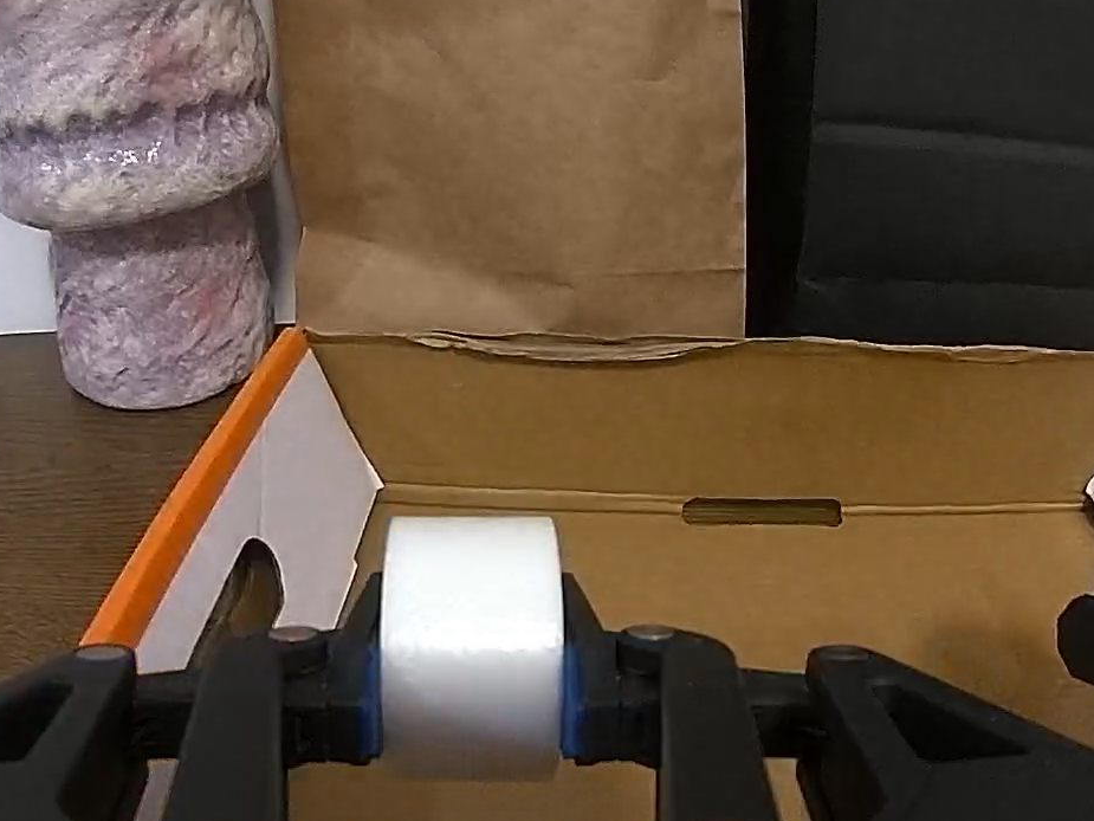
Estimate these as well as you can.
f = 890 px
The distance of the white tape roll at (468, 589) from the brown paper bag at (509, 7) is about 29 cm.
Comparing how far the brown paper bag and the white tape roll at (468, 589) are from the camera, the nearer is the white tape roll.
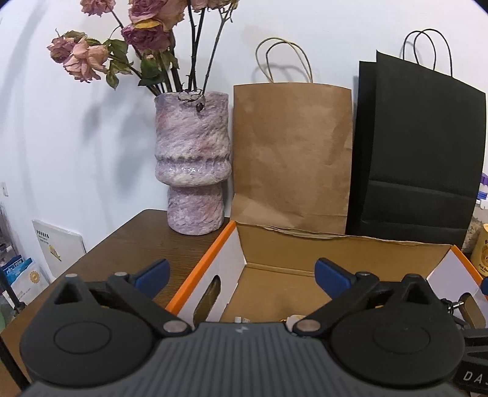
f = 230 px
The distance of the flower vase at (192, 137) from the black bag at (419, 145) is about 35 cm.
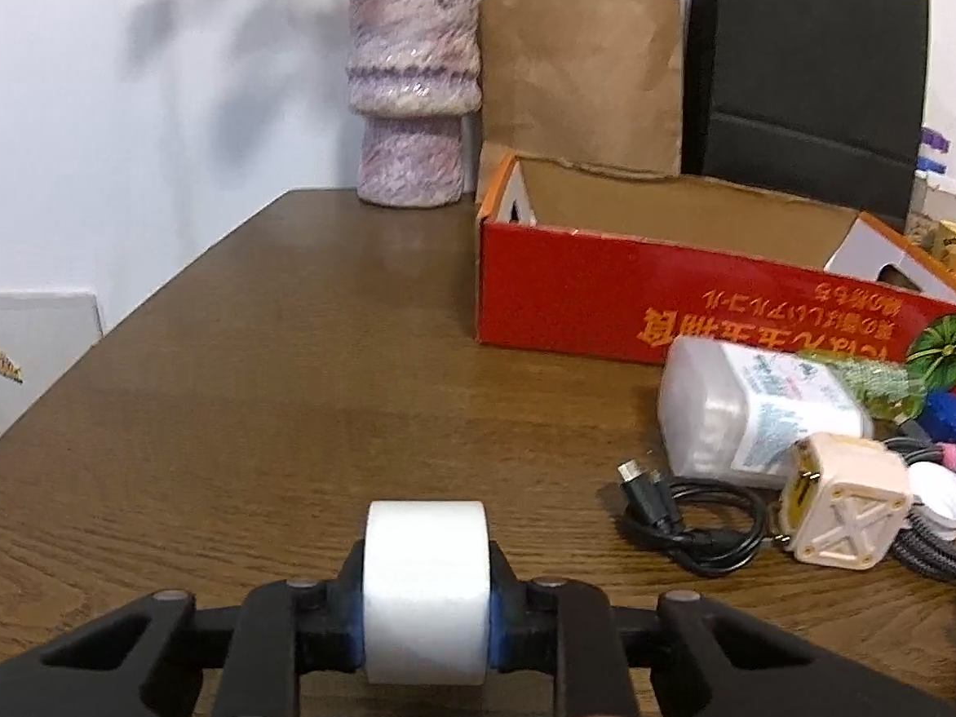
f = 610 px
The distance of the brown paper bag at (578, 43) from the cardboard box at (587, 264) is about 37 cm.
